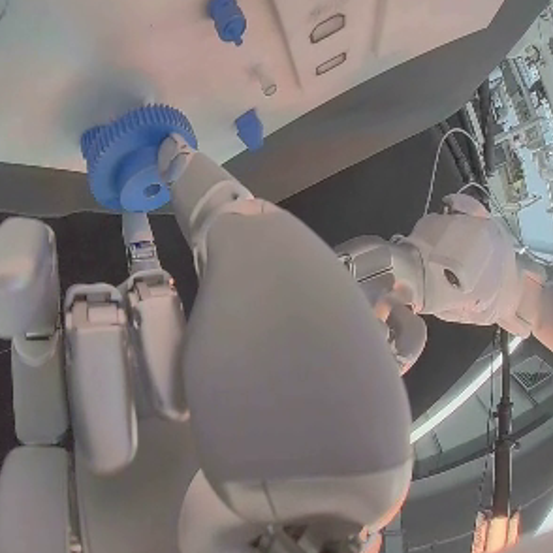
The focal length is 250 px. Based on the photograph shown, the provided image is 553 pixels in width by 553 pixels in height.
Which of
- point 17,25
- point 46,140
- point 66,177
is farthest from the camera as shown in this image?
point 66,177

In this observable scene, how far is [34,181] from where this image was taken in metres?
0.120

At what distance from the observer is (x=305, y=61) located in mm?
148

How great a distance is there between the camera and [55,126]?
94 mm

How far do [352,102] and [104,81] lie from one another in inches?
10.09

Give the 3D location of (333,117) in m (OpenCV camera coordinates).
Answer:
(0.075, -0.148, 0.282)

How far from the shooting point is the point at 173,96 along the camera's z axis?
134 mm

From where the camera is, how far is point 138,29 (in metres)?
0.078

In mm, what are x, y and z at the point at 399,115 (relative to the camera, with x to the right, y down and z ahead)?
(214, -202, 372)

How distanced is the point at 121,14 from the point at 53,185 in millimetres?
138

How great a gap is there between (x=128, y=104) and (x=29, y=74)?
0.063 m

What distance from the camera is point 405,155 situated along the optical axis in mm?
653

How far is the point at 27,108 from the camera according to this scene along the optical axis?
0.070 meters

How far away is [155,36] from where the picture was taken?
8.6cm

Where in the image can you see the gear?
(134,162)

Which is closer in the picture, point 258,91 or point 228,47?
point 228,47

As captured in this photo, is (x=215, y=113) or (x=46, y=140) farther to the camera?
(x=215, y=113)

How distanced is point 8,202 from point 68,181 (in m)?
0.055
